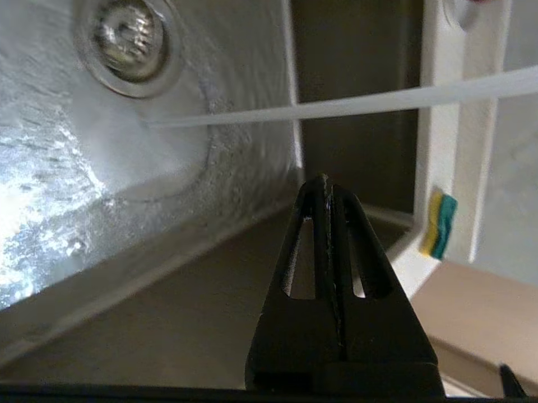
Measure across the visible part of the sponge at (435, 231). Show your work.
True size ≈ 9.5 cm
Edges: (430, 256), (445, 193)
Size in pixels = √((445 − 430)² + (256 − 193)²) = 65 px
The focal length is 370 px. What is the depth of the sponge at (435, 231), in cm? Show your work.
Depth = focal length × true size ÷ size in pixels = 370 × 9.5 ÷ 65 = 54.1 cm
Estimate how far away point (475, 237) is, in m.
0.613
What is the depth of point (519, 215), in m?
0.557
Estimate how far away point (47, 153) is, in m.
0.378
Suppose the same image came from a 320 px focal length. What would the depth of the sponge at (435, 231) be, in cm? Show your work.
Depth = focal length × true size ÷ size in pixels = 320 × 9.5 ÷ 65 = 46.8 cm
